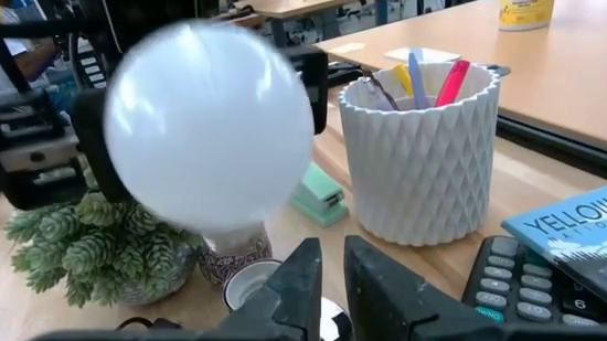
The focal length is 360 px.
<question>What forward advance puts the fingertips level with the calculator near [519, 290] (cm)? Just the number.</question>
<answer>9</answer>
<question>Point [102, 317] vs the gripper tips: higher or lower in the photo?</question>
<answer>lower</answer>
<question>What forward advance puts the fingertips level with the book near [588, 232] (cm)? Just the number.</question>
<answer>12</answer>
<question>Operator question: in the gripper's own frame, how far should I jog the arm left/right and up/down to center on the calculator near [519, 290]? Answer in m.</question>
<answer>0.12 to the right, 0.07 down</answer>
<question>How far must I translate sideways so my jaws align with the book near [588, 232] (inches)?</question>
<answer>7 to the right</answer>
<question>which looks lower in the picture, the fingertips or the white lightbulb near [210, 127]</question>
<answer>the fingertips</answer>
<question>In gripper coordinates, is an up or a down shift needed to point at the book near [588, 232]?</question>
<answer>down</answer>
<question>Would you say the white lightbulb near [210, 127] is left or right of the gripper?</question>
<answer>left</answer>
